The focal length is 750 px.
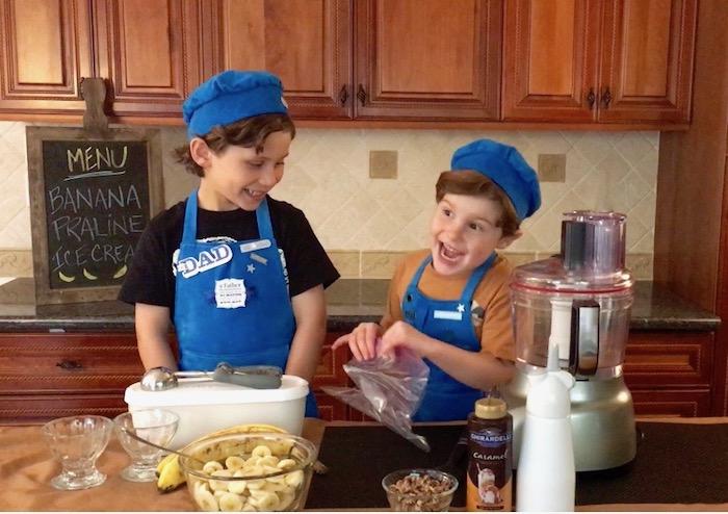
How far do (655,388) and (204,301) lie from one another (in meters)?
1.43

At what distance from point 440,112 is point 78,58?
1.10 m

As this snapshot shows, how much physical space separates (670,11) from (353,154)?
110cm

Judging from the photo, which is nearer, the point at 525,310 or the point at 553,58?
the point at 525,310

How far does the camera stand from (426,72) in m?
2.28

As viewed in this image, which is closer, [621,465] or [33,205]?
[621,465]

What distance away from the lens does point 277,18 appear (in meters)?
2.24

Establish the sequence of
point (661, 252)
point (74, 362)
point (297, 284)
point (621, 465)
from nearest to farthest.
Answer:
point (621, 465)
point (297, 284)
point (74, 362)
point (661, 252)

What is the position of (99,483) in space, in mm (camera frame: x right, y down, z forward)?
(-360, 308, 1025)

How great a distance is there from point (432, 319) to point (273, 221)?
380mm

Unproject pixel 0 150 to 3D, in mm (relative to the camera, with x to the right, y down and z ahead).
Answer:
(-1235, -362, 2559)

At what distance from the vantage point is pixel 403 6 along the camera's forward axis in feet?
7.38

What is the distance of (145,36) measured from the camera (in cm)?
224

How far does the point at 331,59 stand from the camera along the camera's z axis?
7.44ft

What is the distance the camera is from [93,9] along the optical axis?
222 centimetres

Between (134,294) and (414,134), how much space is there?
1389 mm

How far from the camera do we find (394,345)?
1.24 m

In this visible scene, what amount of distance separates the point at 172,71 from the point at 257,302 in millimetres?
1066

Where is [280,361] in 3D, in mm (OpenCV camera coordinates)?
(-171, 213, 1538)

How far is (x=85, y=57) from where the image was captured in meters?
2.25

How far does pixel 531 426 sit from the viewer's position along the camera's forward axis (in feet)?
2.91

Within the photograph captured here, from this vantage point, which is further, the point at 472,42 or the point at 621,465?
the point at 472,42

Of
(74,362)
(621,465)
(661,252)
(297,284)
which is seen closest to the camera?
(621,465)
